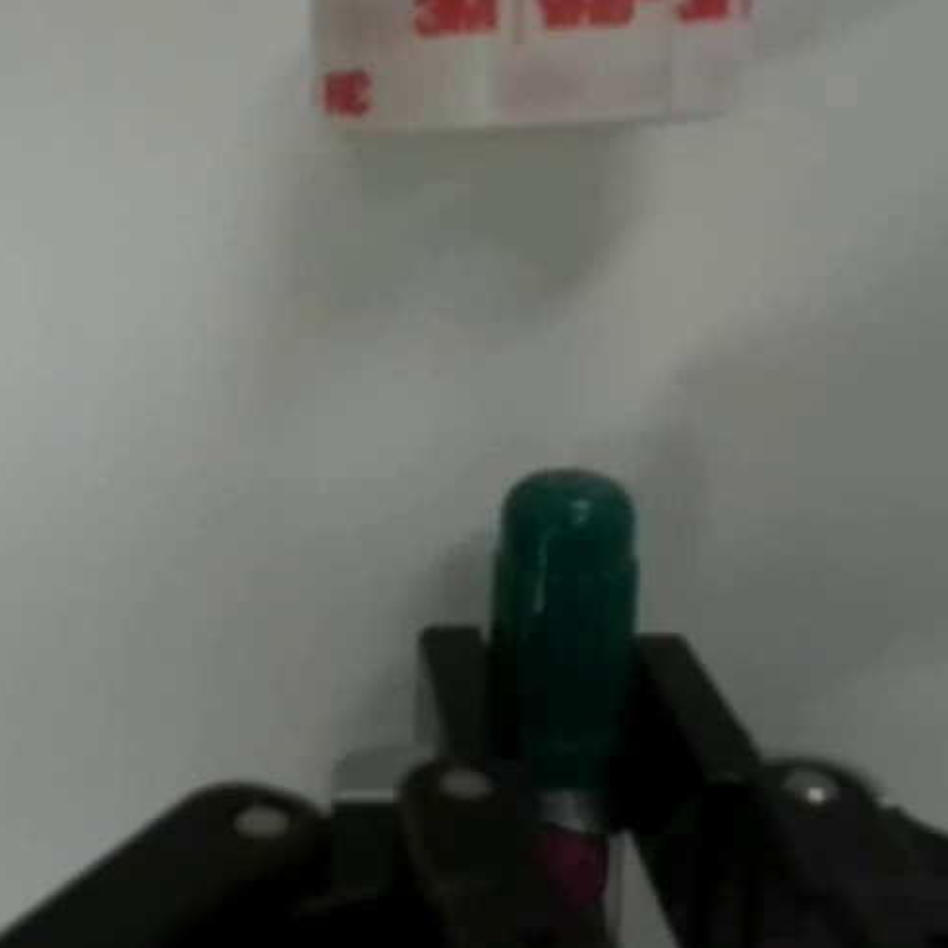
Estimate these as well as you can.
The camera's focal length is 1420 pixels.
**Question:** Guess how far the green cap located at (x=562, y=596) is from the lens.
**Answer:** roughly 162 millimetres

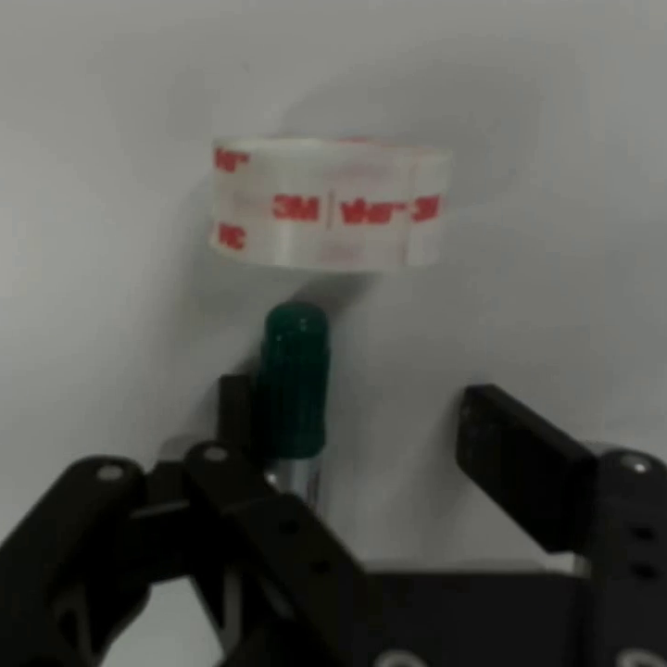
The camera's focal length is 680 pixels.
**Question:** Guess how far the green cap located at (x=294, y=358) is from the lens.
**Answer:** roughly 153 millimetres

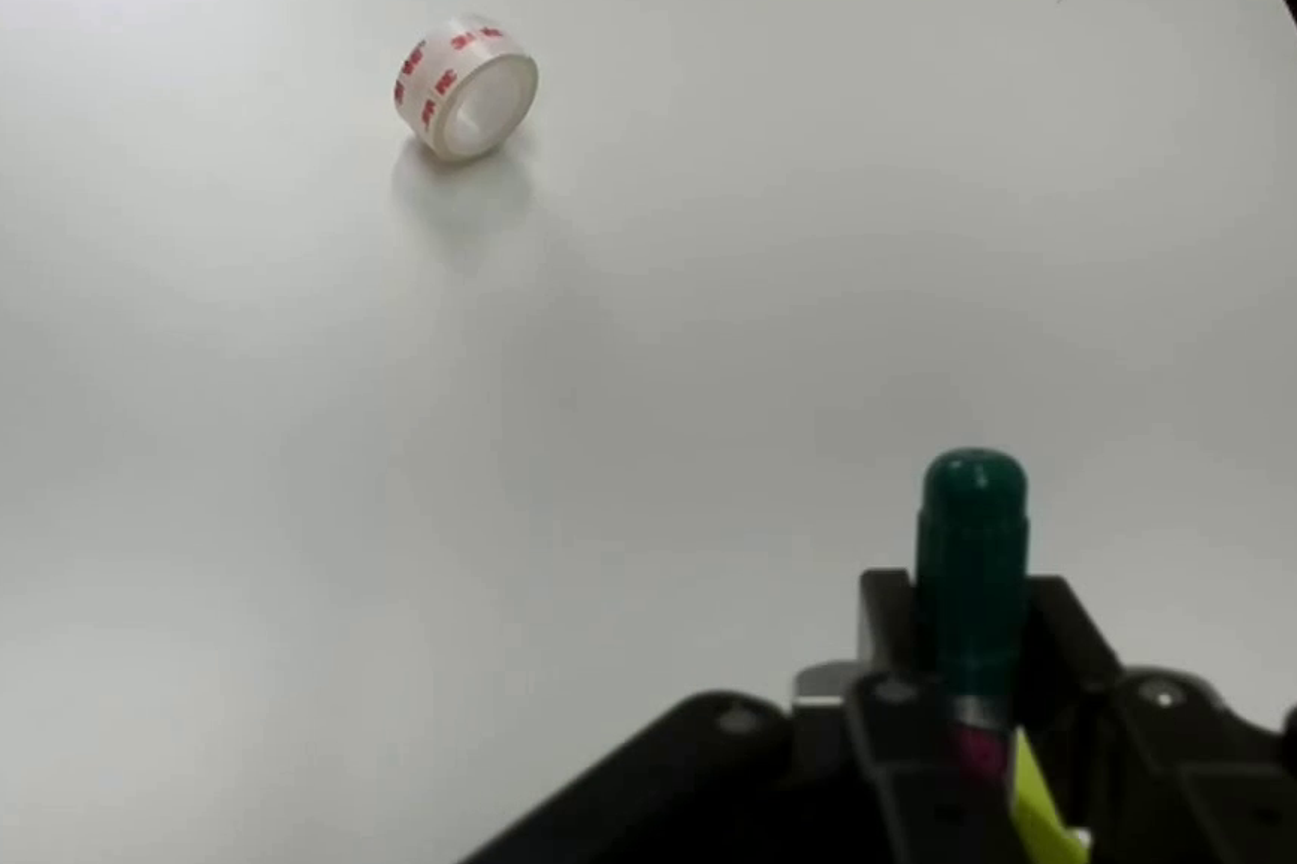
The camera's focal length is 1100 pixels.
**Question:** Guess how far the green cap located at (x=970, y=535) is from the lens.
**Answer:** roughly 158 millimetres

